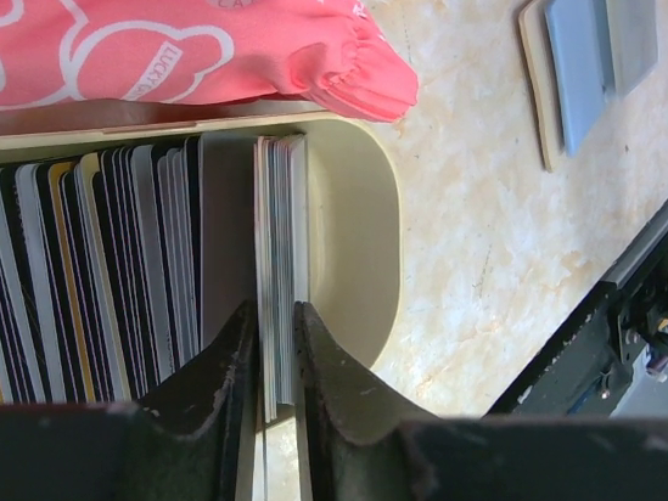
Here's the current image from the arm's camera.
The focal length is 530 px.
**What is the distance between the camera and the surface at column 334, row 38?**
12.1cm

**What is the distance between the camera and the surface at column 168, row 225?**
15.1cm

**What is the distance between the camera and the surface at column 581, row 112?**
34.9cm

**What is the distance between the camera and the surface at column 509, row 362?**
36.5cm

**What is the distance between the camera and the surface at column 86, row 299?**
13.7cm

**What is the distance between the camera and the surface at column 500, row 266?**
33.7cm

